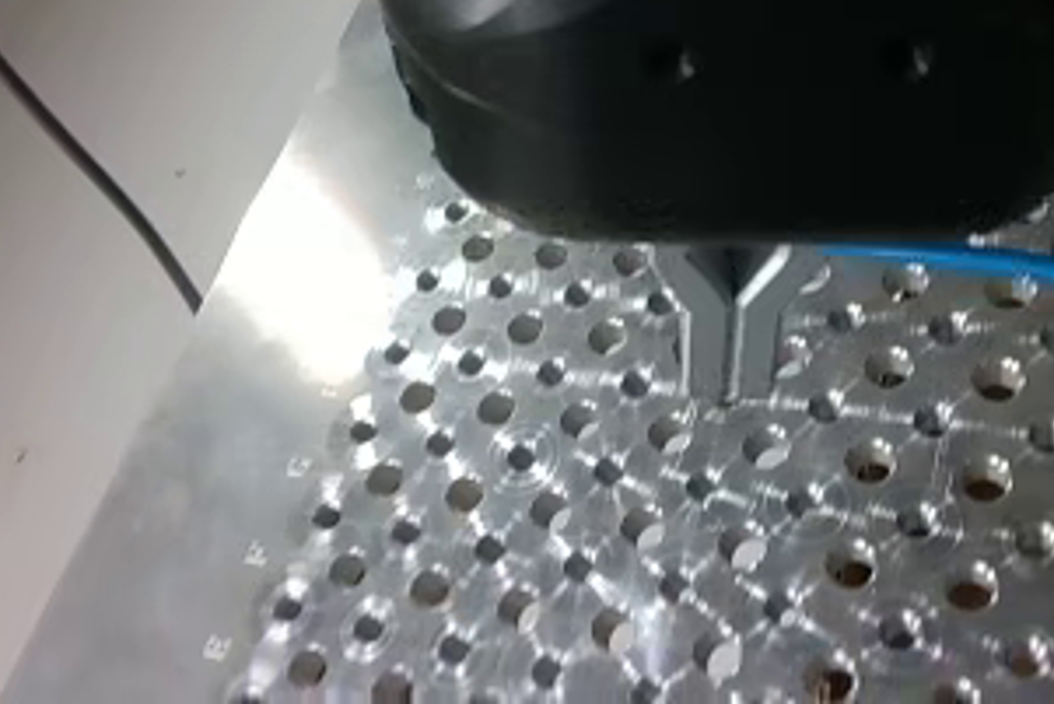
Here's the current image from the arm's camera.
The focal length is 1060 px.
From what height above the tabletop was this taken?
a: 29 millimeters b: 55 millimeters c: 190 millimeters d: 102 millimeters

c

